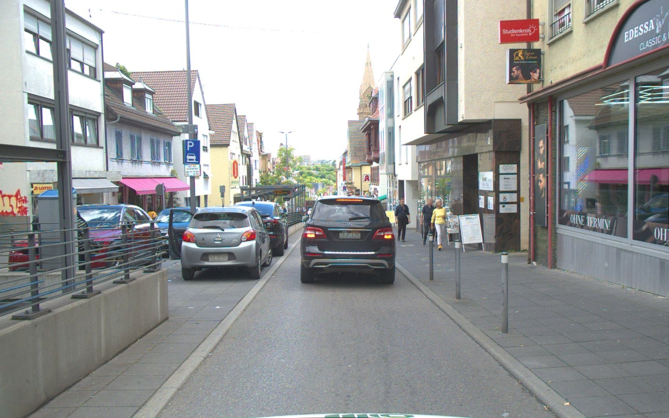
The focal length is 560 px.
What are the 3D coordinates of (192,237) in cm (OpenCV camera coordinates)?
(-300, 62, 1144)

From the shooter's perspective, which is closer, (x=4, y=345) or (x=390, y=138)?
(x=4, y=345)

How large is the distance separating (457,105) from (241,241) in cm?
847

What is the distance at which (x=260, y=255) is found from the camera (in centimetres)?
1168

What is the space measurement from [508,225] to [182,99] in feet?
125

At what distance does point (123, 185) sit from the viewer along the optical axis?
33874 mm

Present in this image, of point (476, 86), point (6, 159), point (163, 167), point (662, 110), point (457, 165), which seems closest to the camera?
point (6, 159)

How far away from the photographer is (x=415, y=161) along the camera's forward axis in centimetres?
3233

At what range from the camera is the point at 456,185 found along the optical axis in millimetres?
21128

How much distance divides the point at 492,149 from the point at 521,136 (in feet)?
2.83

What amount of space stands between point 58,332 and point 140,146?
34.2 meters

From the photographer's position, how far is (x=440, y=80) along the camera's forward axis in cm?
2017

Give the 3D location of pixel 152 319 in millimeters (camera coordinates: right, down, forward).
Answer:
(-2237, 1301, 6723)

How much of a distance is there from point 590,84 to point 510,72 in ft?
7.65

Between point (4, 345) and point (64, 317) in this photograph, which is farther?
point (64, 317)

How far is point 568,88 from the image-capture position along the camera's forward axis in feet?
35.8

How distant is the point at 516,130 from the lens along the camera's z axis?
52.5 feet

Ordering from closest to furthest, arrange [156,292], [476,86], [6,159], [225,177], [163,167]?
[6,159]
[156,292]
[476,86]
[163,167]
[225,177]

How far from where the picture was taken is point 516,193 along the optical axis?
16.2 meters

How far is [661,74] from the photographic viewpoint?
8.84m

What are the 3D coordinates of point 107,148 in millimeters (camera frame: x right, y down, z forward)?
(-12746, -2981, 30826)

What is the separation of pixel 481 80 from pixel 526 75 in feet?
12.7

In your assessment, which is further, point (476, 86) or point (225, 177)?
point (225, 177)
